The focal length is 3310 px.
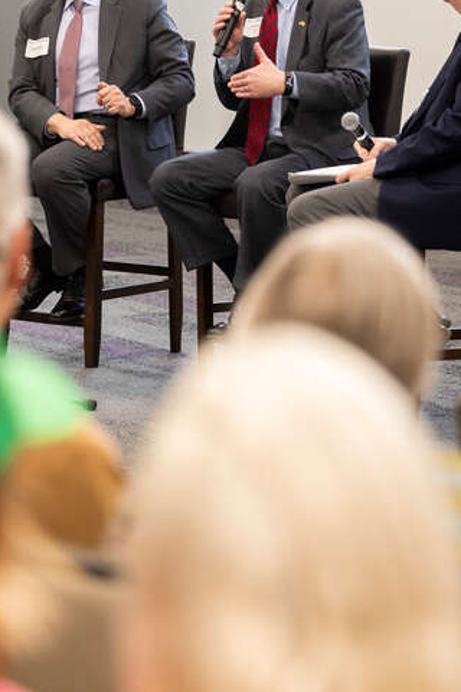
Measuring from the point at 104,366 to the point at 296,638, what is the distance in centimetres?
901

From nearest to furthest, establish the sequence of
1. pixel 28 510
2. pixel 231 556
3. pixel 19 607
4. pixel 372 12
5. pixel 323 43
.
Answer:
pixel 231 556, pixel 19 607, pixel 28 510, pixel 323 43, pixel 372 12

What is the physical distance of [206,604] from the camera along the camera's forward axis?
4.39 feet

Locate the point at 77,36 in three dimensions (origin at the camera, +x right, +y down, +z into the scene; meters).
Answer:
(-0.50, -1.02, 10.84)

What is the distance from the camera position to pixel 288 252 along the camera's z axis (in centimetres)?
365

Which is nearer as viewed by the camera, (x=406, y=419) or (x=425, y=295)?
(x=406, y=419)

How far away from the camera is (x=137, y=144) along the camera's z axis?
34.8 feet

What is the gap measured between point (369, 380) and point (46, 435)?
2113 millimetres

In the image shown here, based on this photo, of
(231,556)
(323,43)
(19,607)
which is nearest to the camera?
(231,556)

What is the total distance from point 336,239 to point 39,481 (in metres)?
0.43

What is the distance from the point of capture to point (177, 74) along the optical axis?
424 inches

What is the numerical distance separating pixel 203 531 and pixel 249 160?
9.10 metres

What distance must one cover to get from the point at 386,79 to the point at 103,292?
3.70 ft

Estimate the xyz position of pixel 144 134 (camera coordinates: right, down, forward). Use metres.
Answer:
(-0.28, -0.68, 10.63)

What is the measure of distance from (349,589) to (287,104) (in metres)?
8.97

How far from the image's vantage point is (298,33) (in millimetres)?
10384

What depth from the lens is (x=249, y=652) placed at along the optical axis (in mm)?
1337

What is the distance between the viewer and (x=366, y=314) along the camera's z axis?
3.62 metres

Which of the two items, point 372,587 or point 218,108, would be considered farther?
point 218,108

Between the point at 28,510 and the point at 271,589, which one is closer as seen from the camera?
the point at 271,589

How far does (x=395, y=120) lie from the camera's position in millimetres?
10506

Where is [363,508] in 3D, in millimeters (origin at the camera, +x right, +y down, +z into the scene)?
(54, 66, 1339)

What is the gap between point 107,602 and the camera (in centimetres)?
262
